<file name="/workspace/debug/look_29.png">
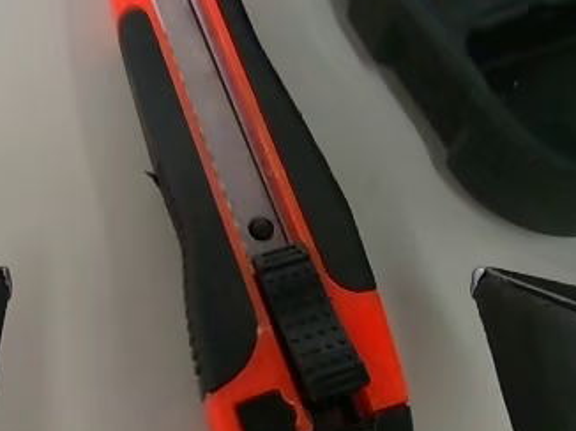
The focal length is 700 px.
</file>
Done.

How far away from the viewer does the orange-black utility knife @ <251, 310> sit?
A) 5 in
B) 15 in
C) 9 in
A)
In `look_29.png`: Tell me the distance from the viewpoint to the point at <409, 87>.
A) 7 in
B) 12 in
A)
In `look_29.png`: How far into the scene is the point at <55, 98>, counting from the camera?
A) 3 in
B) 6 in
B)
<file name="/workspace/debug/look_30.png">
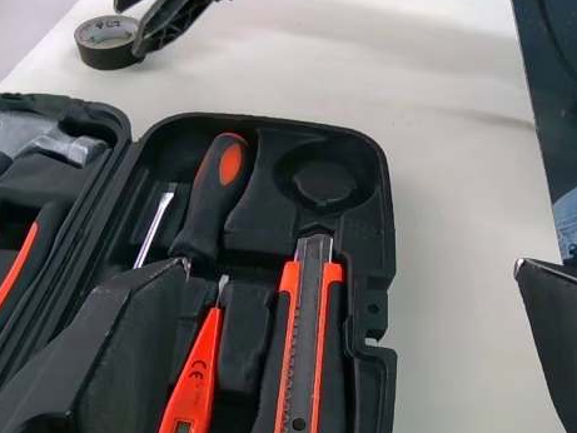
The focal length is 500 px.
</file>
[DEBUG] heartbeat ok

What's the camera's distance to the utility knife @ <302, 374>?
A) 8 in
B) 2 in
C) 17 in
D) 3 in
A)
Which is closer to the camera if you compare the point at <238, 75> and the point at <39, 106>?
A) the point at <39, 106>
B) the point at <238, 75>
A)
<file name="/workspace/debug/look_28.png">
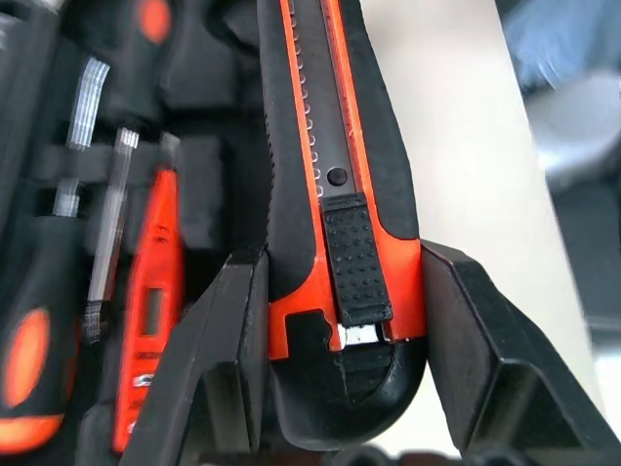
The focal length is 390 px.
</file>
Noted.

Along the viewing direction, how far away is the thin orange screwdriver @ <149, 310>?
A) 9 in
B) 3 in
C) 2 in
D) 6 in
D)
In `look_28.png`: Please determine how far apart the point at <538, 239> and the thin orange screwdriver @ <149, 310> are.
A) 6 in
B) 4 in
A)
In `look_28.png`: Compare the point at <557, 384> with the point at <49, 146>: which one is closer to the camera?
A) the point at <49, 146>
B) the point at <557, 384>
B)
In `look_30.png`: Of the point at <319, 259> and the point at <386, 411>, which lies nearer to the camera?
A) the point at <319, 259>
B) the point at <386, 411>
B)
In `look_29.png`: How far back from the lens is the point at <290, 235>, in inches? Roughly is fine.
6 in
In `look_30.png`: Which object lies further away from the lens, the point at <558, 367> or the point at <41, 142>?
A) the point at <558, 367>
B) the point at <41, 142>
B)
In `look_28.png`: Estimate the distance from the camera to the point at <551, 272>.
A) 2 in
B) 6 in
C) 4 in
B)
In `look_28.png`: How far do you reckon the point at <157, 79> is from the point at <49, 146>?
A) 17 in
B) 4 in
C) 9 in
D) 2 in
D)
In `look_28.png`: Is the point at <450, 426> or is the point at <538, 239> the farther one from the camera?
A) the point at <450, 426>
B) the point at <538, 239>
B)
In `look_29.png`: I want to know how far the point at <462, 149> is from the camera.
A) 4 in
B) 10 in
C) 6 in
C)
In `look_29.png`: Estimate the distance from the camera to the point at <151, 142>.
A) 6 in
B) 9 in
A)
